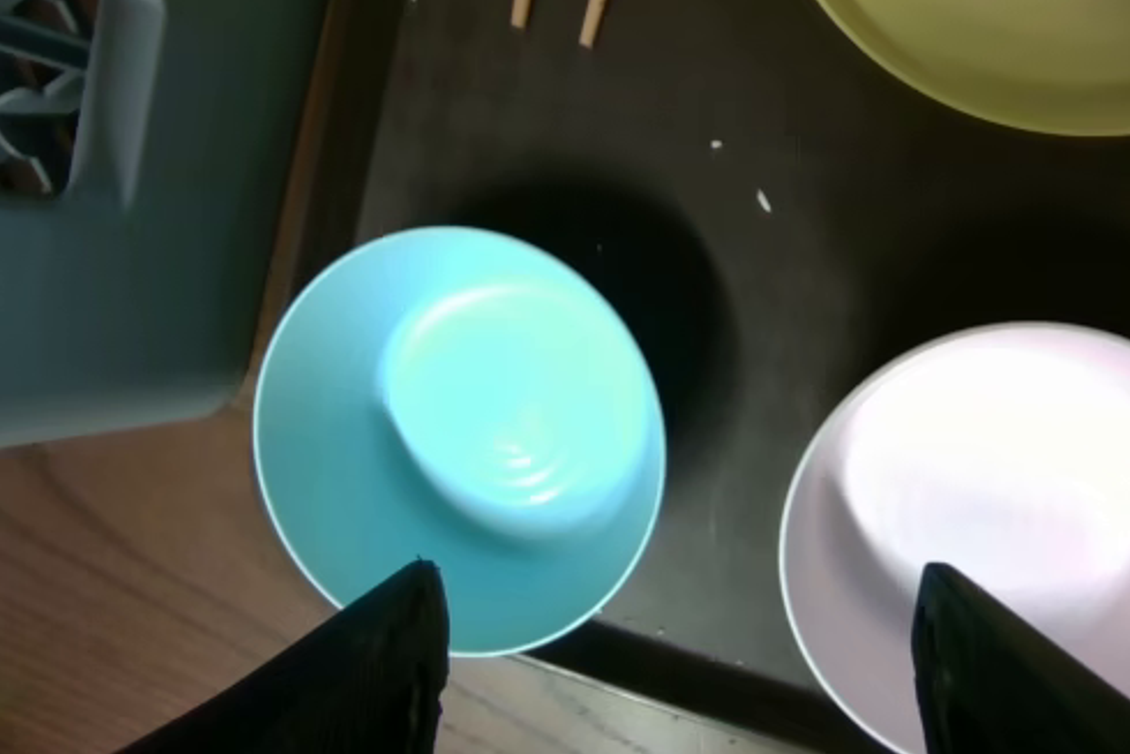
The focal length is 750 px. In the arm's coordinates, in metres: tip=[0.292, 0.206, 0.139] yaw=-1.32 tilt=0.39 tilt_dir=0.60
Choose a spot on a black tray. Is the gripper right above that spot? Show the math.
Black tray: at (951, 222)
Spot straight below the gripper: (738, 437)
Error right in the image ≈ 0.063 m
Error up in the image ≈ 0.068 m
Image right, in the arm's axes = (cos(yaw), sin(yaw)) = (cos(-1.32), sin(-1.32)) = (0.248, -0.969)
Image up, in the arm's axes = (-sin(yaw), cos(yaw)) = (0.969, 0.248)
Move = error right × image right + error up × image up = 0.063 × (0.248, -0.969) + 0.068 × (0.969, 0.248) = (0.082, -0.044) m
Target = tip + move = (0.292, 0.206) + (0.082, -0.044) = (0.374, 0.162) m
Distance to move = √(0.082² + (-0.044)²) = 0.093 m
Lined up (within 0.02 m)? 0.093 ≥ 0.02, so no
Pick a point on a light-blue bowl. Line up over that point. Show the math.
Light-blue bowl: at (460, 450)
Spot straight below the gripper: (738, 437)
Error right in the image ≈ -0.094 m
Error up in the image ≈ -0.007 m
Image right, in the arm's axes = (cos(yaw), sin(yaw)) = (cos(-1.32), sin(-1.32)) = (0.248, -0.969)
Image up, in the arm's axes = (-sin(yaw), cos(yaw)) = (0.969, 0.248)
Move = error right × image right + error up × image up = -0.094 × (0.248, -0.969) + (-0.007) × (0.969, 0.248) = (-0.030, 0.089) m
Target = tip + move = (0.292, 0.206) + (-0.030, 0.089) = (0.262, 0.295) m
Distance to move = √((-0.030)² + 0.089²) = 0.094 m
Lined up to begin with (within 0.02 m)? 0.094 ≥ 0.02, so no
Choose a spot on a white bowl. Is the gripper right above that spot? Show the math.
White bowl: at (1034, 460)
Spot straight below the gripper: (738, 437)
Error right in the image ≈ 0.089 m
Error up in the image ≈ -0.003 m
Image right, in the arm's axes = (cos(yaw), sin(yaw)) = (cos(-1.32), sin(-1.32)) = (0.248, -0.969)
Image up, in the arm's axes = (-sin(yaw), cos(yaw)) = (0.969, 0.248)
Move = error right × image right + error up × image up = 0.089 × (0.248, -0.969) + (-0.003) × (0.969, 0.248) = (0.019, -0.087) m
Target = tip + move = (0.292, 0.206) + (0.019, -0.087) = (0.311, 0.119) m
Distance to move = √(0.019² + (-0.087)²) = 0.089 m
Lined up (within 0.02 m)? 0.089 ≥ 0.02, so no
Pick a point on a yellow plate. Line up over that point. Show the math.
Yellow plate: at (1075, 38)
Spot straight below the gripper: (738, 437)
Error right in the image ≈ 0.094 m
Error up in the image ≈ 0.118 m
Image right, in the arm's axes = (cos(yaw), sin(yaw)) = (cos(-1.32), sin(-1.32)) = (0.248, -0.969)
Image up, in the arm's axes = (-sin(yaw), cos(yaw)) = (0.969, 0.248)
Move = error right × image right + error up × image up = 0.094 × (0.248, -0.969) + 0.118 × (0.969, 0.248) = (0.138, -0.062) m
Target = tip + move = (0.292, 0.206) + (0.138, -0.062) = (0.430, 0.144) m
Distance to move = √(0.138² + (-0.062)²) = 0.151 m
Lined up to begin with (within 0.02 m)? 0.151 ≥ 0.02, so no
